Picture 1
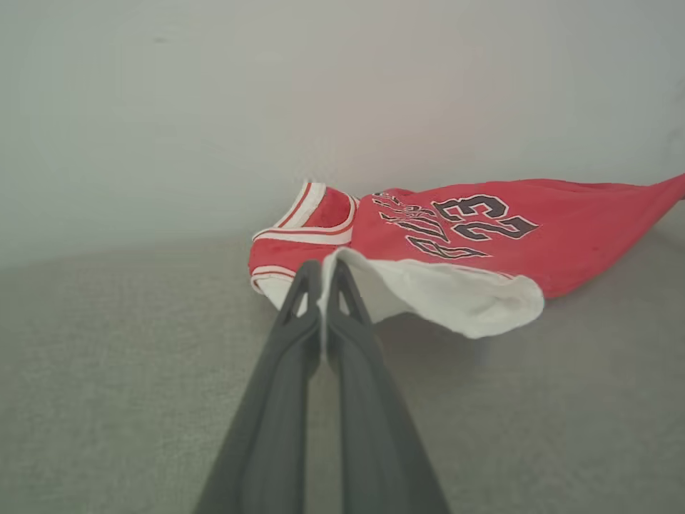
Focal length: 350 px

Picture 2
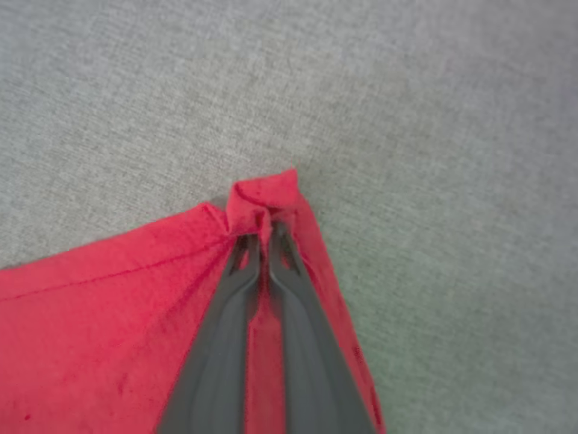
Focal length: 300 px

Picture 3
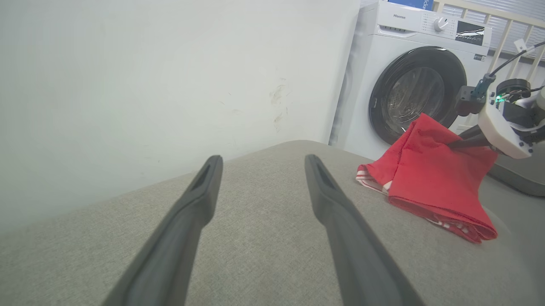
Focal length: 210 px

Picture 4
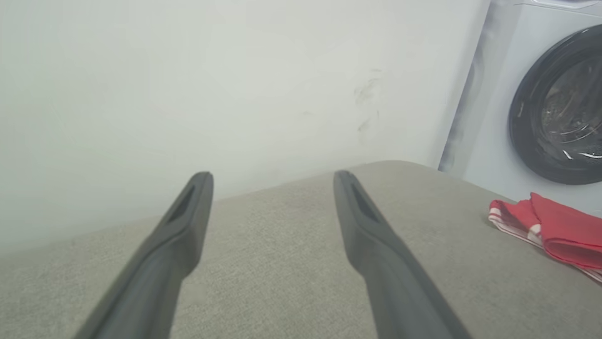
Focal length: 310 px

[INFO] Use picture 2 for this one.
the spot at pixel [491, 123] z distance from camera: 11.4 cm.
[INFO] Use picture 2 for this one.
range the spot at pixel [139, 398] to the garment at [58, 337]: 3.7 cm.
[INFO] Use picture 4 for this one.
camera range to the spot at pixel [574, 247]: 36.4 cm.
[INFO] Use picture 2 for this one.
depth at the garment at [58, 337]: 9.8 cm.
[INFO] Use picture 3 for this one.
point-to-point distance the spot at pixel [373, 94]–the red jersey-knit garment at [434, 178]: 64.4 cm.
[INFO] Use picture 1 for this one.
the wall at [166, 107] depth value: 39.6 cm.
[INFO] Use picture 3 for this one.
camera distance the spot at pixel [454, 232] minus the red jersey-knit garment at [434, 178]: -5.5 cm.
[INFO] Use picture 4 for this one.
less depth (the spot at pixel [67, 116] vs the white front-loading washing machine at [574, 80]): The spot at pixel [67, 116].
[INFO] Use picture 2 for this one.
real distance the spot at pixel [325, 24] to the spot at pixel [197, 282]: 10.5 cm.
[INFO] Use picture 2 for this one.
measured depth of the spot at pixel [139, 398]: 10.0 cm.
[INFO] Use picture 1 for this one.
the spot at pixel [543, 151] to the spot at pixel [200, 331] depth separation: 30.9 cm.
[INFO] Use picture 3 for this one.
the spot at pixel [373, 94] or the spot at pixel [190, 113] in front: The spot at pixel [190, 113].
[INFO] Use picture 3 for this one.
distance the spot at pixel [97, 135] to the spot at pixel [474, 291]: 60.5 cm.
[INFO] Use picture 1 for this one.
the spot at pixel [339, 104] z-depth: 43.7 cm.
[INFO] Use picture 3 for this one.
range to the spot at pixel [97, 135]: 38.3 cm.
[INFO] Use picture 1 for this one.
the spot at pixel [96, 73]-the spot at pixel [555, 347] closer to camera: The spot at pixel [555, 347].
